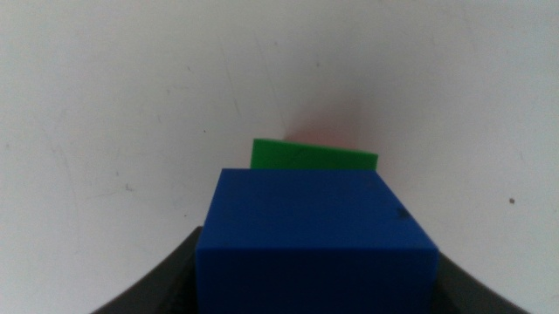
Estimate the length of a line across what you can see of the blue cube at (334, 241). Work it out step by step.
Actual size ≈ 6.0 cm
Opposite edges: (199, 241), (431, 241)
Size in pixels = 431 - 199 = 232 px
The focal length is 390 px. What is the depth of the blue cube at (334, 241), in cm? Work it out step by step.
Depth = focal length * actual size / size in pixels = 390 * 6.0 / 232 = 10.1 cm
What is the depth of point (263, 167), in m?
0.18
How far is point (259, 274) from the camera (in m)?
0.10
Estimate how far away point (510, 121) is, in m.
0.26
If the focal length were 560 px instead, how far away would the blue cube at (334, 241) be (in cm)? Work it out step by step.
Depth = focal length * actual size / size in pixels = 560 * 6.0 / 232 = 14.5 cm
